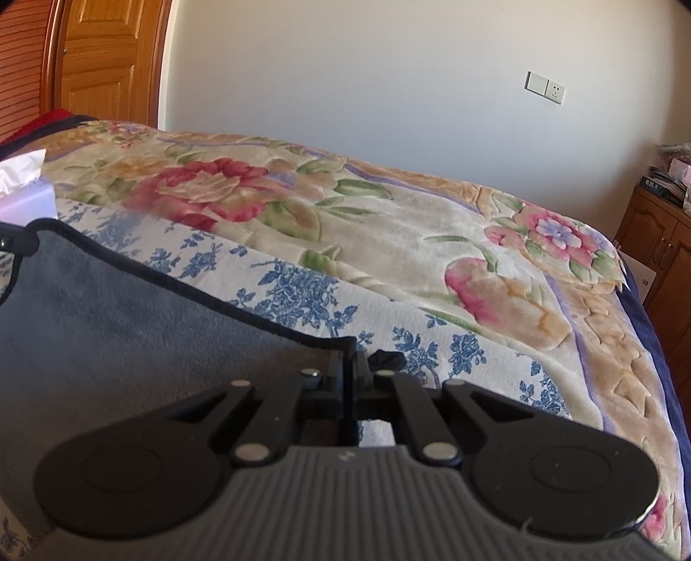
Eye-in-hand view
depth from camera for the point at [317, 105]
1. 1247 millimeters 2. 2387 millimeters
1.
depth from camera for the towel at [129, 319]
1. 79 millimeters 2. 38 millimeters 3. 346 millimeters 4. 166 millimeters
4.
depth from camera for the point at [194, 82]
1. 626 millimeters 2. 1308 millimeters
2.
